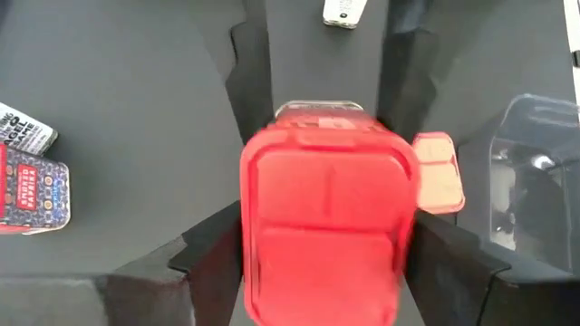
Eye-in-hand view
The camera sees the spot at 239,43 at a depth of 8.1 centimetres.
The camera sees the spot at 418,145 at a depth of 23.9 centimetres.
The camera sees the spot at 260,307 at a depth of 9.0 centimetres.
The camera sees the spot at 311,16 at a depth of 35.7 centimetres.
